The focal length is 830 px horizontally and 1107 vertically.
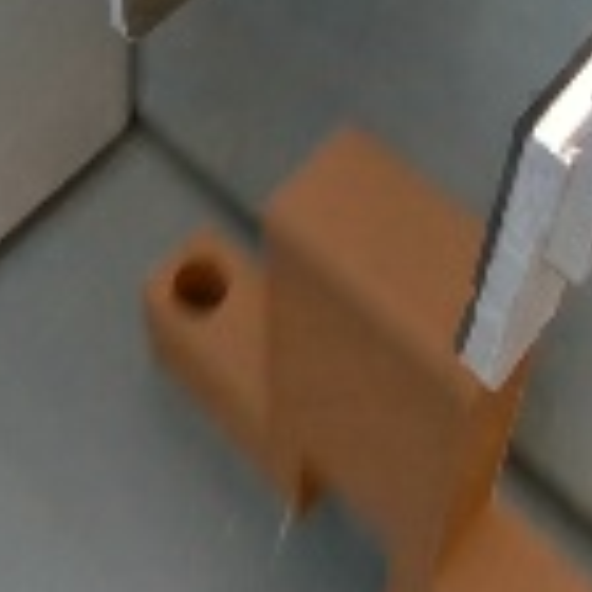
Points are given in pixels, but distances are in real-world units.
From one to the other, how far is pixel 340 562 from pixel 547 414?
2.93 inches

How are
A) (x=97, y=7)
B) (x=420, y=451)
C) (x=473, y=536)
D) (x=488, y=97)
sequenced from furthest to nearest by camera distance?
(x=97, y=7) > (x=488, y=97) > (x=473, y=536) > (x=420, y=451)

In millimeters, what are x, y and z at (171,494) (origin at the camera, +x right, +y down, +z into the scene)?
(-41, 49, 271)

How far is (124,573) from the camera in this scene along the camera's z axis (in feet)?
0.843

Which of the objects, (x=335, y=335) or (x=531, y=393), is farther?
(x=531, y=393)

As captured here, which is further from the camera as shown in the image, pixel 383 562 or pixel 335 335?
pixel 383 562

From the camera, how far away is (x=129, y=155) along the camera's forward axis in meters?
0.349

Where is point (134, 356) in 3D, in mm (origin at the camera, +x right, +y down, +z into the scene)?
(-59, 17, 299)

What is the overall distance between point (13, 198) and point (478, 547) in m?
0.201

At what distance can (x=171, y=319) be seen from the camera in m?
0.269

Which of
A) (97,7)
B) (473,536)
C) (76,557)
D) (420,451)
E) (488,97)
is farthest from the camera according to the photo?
(97,7)

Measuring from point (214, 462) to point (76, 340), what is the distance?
0.214 ft

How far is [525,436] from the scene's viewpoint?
10.63 inches

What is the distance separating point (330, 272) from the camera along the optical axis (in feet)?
0.614

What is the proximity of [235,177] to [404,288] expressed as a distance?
0.513 feet

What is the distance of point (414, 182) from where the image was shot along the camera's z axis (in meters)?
0.198

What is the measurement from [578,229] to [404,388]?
7.7cm

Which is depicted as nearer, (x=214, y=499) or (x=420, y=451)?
(x=420, y=451)

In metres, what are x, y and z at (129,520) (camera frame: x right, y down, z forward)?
(-0.054, 0.055, 0.266)

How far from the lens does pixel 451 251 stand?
0.188 m

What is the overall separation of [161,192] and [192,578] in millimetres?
130

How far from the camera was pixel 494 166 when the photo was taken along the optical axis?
27.8 centimetres

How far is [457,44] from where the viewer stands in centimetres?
28.6
